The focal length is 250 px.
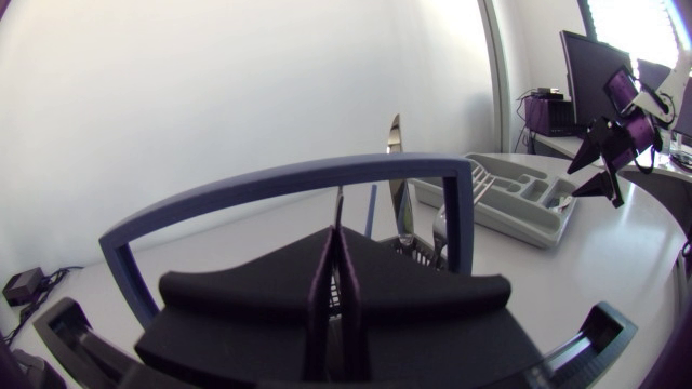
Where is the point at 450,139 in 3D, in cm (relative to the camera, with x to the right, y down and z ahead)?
(49.6, -15.8, 97.4)

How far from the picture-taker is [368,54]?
708 millimetres

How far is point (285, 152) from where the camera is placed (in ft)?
2.11

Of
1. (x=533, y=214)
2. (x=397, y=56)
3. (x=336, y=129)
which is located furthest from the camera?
(x=397, y=56)

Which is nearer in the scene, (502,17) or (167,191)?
(167,191)

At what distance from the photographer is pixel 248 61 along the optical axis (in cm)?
54.5

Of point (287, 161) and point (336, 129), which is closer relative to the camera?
point (287, 161)

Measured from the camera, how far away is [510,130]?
77.4cm

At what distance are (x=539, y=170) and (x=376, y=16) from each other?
68.3cm

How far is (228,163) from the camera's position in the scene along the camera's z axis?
57.4 centimetres

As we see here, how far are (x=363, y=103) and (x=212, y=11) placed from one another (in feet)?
1.71

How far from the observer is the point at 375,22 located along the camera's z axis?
697 mm

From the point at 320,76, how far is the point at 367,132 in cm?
22.8

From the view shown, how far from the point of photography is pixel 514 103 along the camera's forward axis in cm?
111.6

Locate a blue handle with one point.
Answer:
(293, 178)

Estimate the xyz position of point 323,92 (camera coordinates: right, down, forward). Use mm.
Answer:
(-34, -237, 663)

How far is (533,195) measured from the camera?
41.4 centimetres

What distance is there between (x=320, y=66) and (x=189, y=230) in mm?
568
